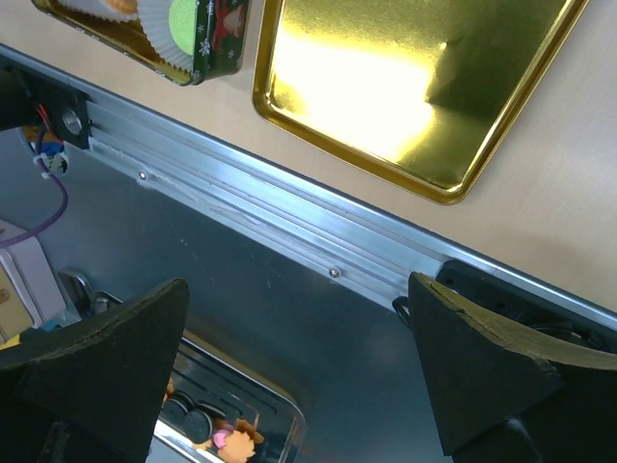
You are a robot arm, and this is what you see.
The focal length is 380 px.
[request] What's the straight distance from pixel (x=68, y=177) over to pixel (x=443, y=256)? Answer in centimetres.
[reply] 48.5 cm
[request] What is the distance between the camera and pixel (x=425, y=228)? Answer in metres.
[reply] 0.293 m
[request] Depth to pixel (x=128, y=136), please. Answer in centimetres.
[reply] 40.8 cm
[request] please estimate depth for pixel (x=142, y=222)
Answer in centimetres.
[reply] 47.2 cm
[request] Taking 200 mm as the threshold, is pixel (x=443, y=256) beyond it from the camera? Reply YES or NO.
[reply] YES
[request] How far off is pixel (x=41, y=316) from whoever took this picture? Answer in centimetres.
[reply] 68.3 cm
